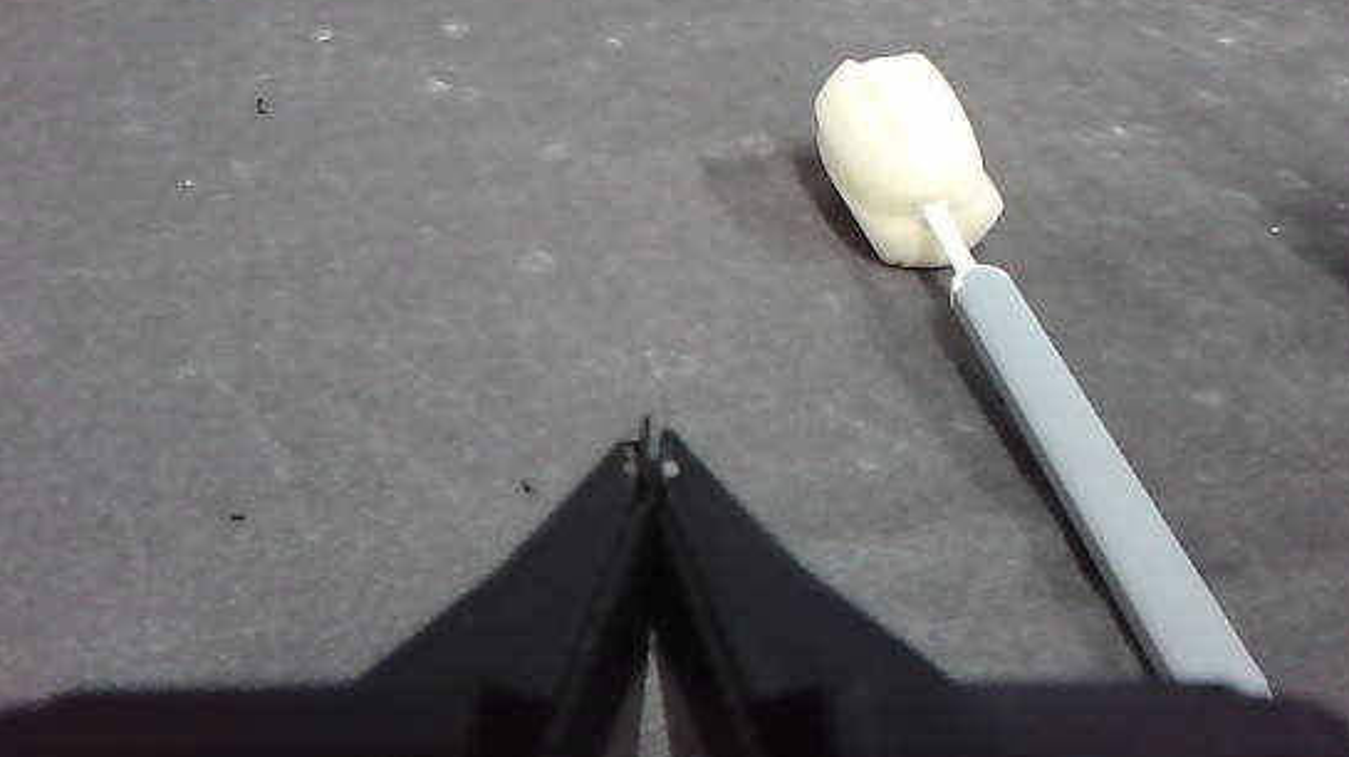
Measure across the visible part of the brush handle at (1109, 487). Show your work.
True size ≈ 1.9 cm
Edge pixels: (1070, 512), (1133, 472)
Size in the image = sqrt((1133 - 1070)^2 + (512 - 472)^2) = 75 px
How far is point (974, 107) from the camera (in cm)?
52.2
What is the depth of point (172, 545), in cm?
27.4
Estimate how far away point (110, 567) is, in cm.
26.8
